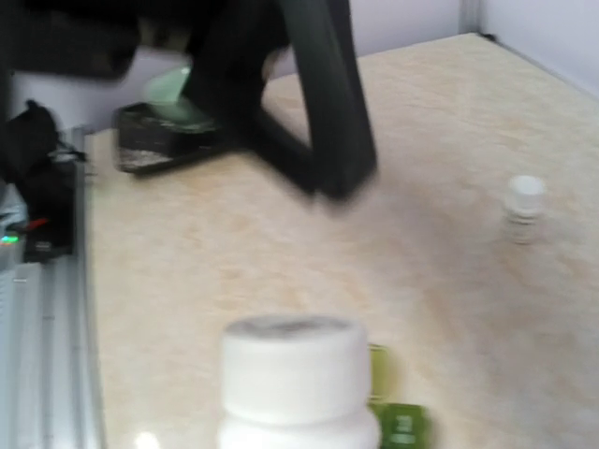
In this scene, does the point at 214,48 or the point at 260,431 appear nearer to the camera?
the point at 260,431

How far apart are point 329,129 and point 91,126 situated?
752 millimetres

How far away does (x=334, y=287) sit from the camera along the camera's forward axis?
16.58 inches

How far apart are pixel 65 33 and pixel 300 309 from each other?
0.334 metres

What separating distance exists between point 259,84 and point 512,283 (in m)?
0.340

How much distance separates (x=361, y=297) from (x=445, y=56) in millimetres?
527

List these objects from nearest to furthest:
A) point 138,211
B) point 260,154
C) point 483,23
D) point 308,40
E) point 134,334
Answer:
point 308,40 → point 260,154 → point 134,334 → point 138,211 → point 483,23

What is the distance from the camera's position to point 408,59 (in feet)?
2.498

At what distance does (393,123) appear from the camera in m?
0.615

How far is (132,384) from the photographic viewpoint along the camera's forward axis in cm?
37.1

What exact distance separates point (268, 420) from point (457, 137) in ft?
1.850

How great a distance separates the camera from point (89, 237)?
1.707 ft

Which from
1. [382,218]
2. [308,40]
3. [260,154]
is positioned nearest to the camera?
[308,40]

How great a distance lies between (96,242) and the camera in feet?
1.676

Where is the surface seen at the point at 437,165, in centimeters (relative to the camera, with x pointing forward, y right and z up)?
(53.4, 16.4, 6.9)

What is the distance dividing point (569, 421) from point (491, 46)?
0.676m

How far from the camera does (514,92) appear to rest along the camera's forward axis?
2.114 feet

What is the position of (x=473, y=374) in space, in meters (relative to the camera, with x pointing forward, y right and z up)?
(0.338, 0.134, -0.113)

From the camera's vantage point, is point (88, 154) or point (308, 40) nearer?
point (308, 40)

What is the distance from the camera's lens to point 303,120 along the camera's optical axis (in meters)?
0.647

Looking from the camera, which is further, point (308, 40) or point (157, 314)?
point (157, 314)

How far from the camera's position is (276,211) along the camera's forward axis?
509 mm

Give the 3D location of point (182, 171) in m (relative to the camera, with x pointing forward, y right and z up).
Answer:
(0.591, -0.142, 0.067)
